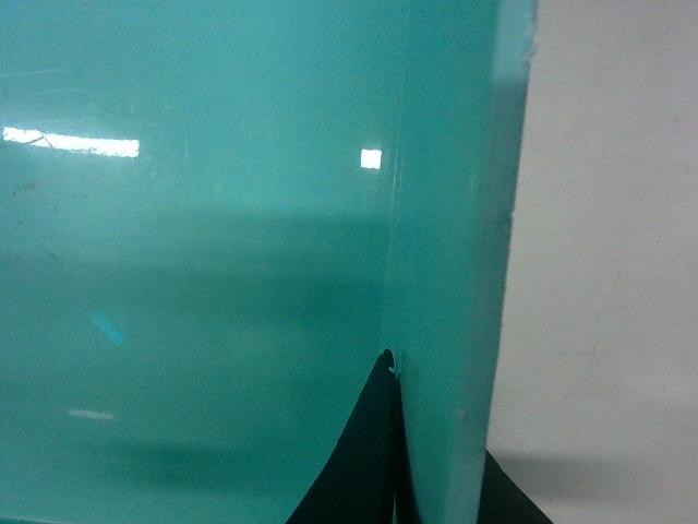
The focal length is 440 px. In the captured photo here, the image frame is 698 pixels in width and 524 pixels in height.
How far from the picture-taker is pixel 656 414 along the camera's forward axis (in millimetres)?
143

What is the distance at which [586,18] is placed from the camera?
13.4 centimetres

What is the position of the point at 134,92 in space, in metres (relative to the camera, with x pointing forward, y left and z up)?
(0.142, 0.073, 0.059)

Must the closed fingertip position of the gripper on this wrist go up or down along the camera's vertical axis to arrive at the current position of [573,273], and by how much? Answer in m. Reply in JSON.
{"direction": "up", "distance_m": 0.022}

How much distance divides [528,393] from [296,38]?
0.456 ft

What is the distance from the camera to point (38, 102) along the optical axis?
143 millimetres

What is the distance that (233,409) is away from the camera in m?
0.154

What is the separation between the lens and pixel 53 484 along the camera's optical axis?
0.162 meters

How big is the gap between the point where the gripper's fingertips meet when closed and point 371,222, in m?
0.057

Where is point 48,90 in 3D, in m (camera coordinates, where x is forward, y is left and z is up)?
(0.143, 0.102, 0.060)

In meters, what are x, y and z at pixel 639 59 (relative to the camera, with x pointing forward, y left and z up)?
(0.134, -0.088, 0.066)

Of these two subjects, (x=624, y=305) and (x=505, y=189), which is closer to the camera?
(x=505, y=189)

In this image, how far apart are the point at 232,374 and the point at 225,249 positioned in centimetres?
4.4

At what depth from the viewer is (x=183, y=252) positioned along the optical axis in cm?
14.9

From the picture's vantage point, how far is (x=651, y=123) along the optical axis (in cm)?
13.7

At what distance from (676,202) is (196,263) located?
15.9 centimetres

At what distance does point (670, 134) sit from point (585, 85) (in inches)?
1.27

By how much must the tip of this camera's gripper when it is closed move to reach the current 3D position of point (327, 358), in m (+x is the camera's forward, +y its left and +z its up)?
(0.048, 0.019, -0.007)

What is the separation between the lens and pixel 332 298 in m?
0.147

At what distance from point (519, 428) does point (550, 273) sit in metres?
0.054

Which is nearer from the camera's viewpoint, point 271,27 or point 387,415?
point 387,415

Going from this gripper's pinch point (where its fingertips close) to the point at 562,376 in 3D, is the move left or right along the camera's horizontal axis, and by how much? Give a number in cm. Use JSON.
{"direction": "right", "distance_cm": 6.0}

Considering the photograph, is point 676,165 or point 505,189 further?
point 676,165

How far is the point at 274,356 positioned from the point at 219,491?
0.181 ft

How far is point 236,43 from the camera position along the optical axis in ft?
0.454
